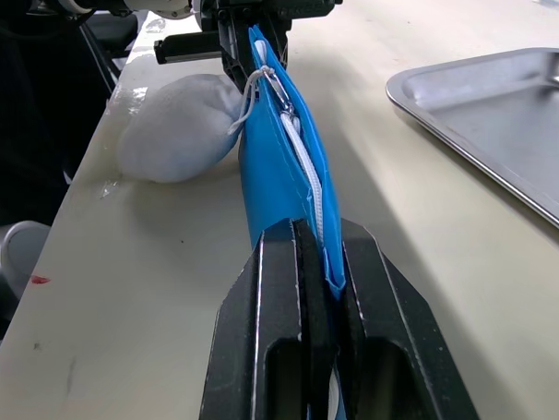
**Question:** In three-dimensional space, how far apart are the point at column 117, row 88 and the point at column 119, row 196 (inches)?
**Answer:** 6.3 inches

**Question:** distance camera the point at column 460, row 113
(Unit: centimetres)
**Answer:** 27.8 centimetres

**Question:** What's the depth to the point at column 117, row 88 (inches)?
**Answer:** 12.5 inches

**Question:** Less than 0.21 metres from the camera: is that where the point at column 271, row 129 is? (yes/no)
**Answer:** yes

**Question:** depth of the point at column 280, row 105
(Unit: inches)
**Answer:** 4.8 inches

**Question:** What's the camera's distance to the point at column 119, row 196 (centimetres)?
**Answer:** 20.5 centimetres

